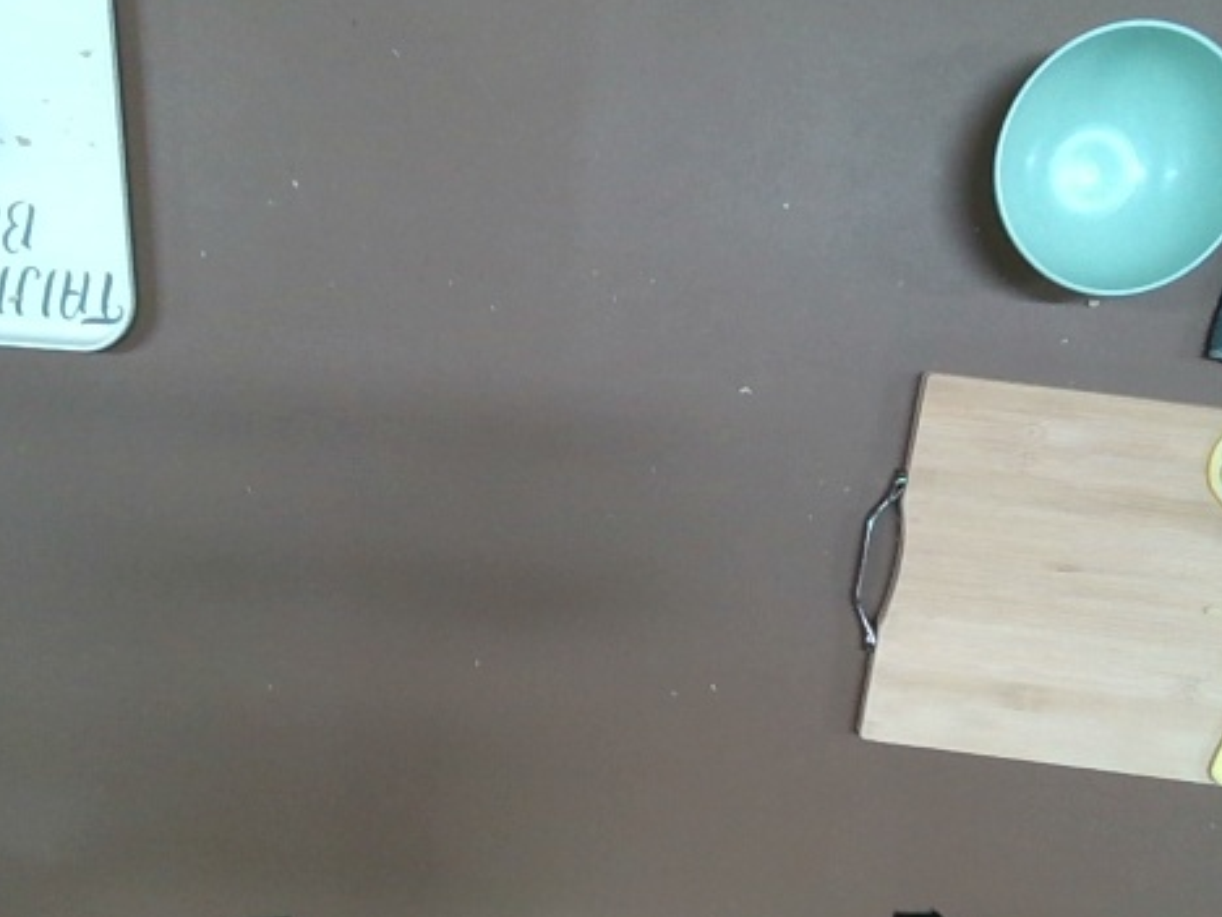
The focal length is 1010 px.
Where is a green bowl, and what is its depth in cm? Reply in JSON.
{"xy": [1131, 139], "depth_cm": 55.3}
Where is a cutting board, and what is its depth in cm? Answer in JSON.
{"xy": [1079, 612], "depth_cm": 62.9}
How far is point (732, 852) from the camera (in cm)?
70.0
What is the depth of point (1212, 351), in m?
0.588
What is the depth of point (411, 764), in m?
0.696
